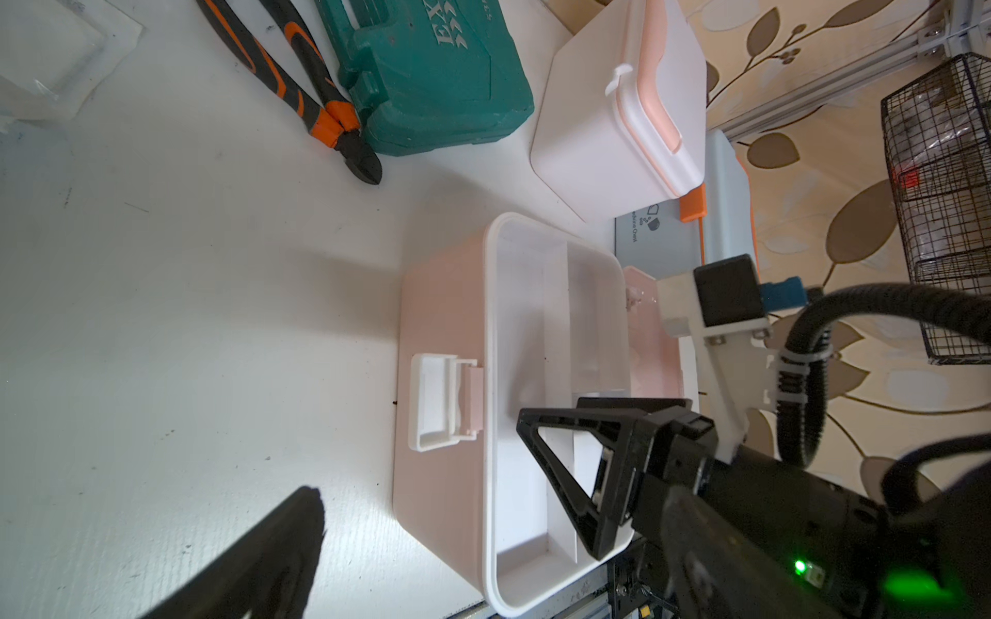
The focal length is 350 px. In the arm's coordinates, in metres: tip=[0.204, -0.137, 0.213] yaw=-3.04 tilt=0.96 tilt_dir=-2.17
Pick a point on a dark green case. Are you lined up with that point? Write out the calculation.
Dark green case: pixel (431, 71)
Where the gripper would land if it went straight down: (298, 433)
Offset right in the image ≈ 0.057 m
Offset up in the image ≈ 0.269 m
Image right, in the arm's axes = (cos(yaw), sin(yaw)) = (cos(-3.04), sin(-3.04)) = (-0.995, -0.101)
Image up, in the arm's axes = (-sin(yaw), cos(yaw)) = (0.101, -0.995)
Move = offset right × image right + offset up × image up = 0.057 × (-0.995, -0.101) + 0.269 × (0.101, -0.995) = (-0.030, -0.273) m
New position = tip + move = (0.204, -0.137) + (-0.030, -0.273) = (0.174, -0.410) m
Length of the move = √((-0.030)² + (-0.273)²) = 0.275 m
Lined up (within 0.02 m)? 0.275 ≥ 0.02, so no
